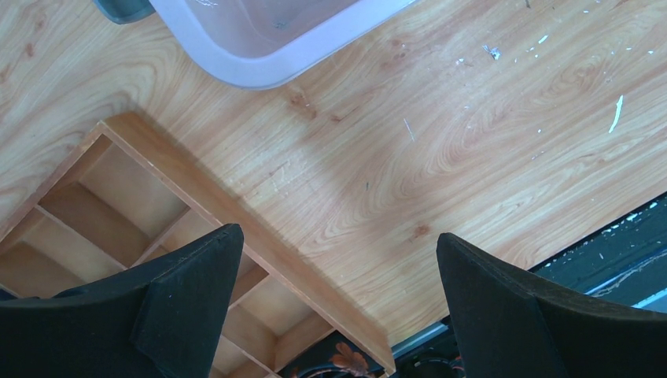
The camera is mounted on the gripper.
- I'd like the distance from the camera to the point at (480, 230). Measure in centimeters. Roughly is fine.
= 35
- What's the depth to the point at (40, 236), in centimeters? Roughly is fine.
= 31
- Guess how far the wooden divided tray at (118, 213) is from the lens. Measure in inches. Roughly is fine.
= 12
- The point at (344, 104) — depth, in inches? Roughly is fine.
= 11
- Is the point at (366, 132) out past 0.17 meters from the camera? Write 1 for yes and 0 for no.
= 1
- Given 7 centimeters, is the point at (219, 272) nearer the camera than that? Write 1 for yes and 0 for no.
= 0
